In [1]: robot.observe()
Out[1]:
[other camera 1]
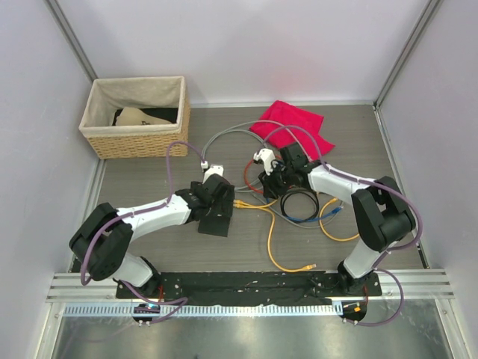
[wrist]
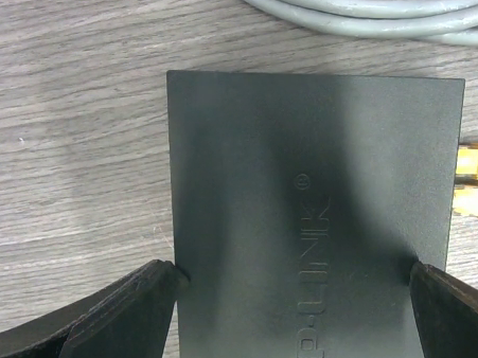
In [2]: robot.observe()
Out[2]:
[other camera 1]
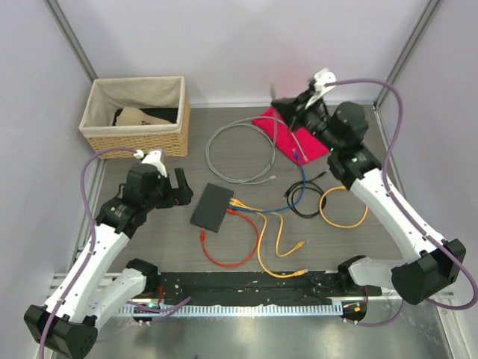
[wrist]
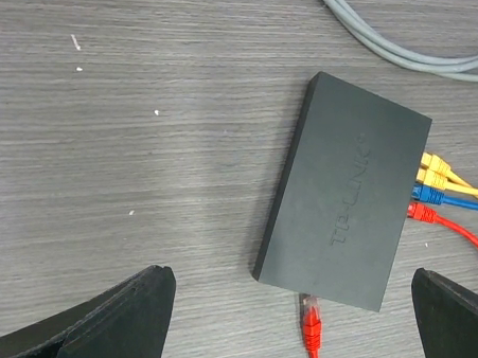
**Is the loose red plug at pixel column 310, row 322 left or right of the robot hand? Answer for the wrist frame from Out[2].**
right

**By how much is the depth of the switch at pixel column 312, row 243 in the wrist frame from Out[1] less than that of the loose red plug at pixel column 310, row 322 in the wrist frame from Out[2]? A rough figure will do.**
0.17 m

